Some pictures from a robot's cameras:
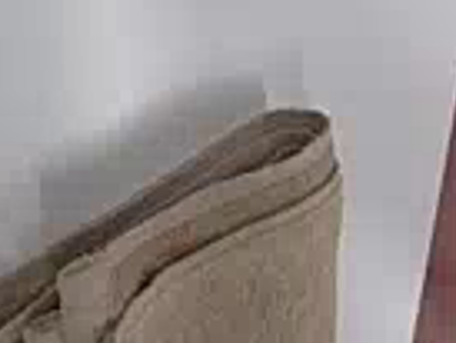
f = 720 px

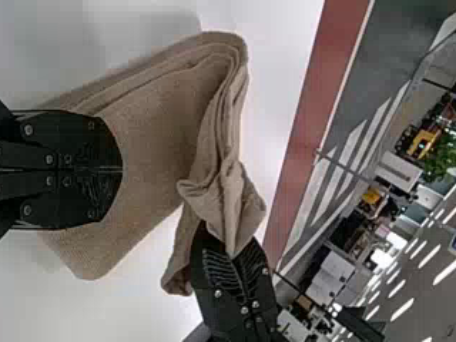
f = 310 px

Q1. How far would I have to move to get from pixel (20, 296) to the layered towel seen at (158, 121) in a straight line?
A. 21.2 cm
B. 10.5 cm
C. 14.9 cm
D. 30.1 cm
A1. A.

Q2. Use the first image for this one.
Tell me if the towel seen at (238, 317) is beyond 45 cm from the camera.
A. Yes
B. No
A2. B.

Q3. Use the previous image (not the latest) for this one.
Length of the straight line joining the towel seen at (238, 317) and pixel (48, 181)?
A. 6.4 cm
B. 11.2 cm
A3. B.

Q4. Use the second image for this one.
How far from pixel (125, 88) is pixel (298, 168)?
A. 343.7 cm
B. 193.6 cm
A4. A.

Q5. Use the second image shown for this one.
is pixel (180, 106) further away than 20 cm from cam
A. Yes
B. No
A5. A.

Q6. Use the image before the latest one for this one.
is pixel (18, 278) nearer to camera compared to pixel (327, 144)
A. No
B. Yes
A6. B.

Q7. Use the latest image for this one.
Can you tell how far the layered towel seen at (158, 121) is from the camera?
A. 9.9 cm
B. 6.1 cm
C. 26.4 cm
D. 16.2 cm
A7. C.

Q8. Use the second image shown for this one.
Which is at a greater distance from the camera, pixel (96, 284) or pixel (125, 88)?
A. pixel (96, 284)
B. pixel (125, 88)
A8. A.

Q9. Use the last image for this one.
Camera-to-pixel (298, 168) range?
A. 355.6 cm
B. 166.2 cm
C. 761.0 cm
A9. A.

